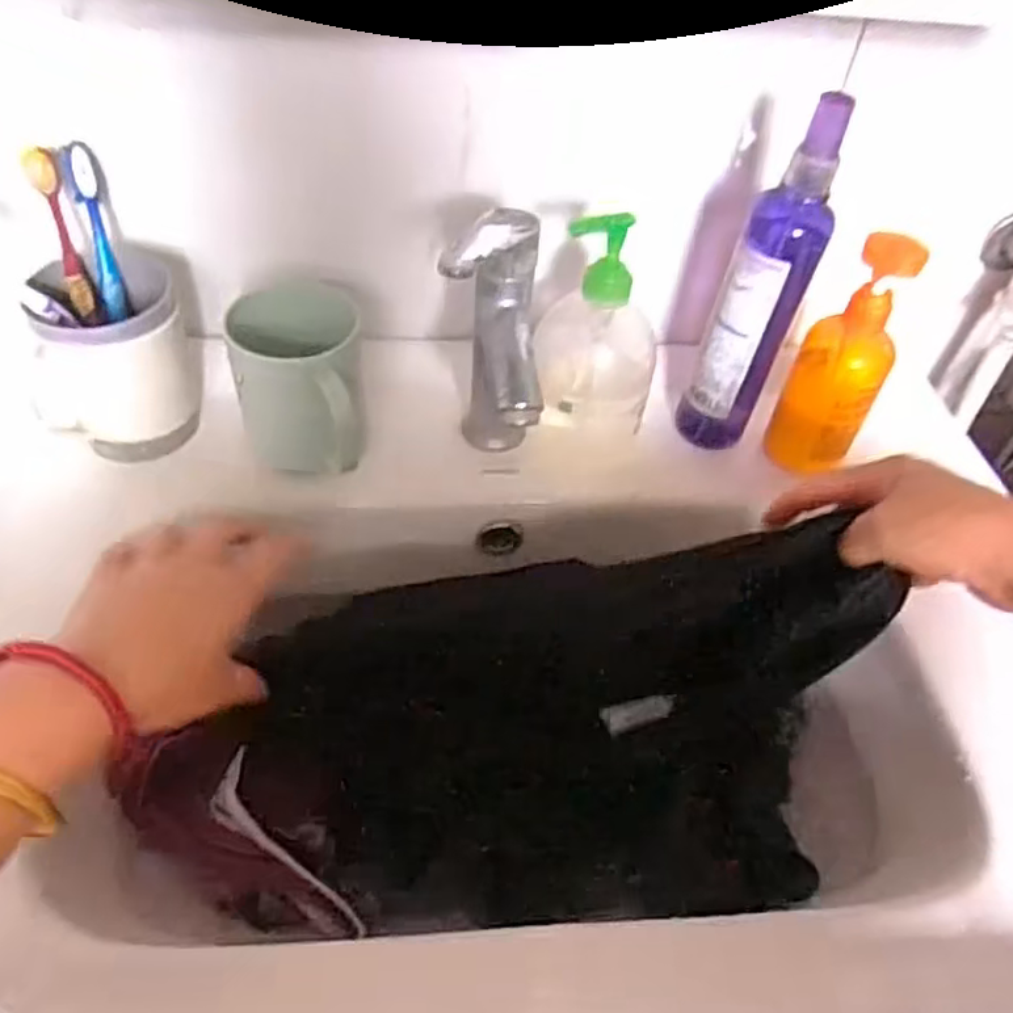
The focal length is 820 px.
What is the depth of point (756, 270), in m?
0.493
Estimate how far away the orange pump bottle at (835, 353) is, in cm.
51.5
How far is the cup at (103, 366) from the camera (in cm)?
52.8
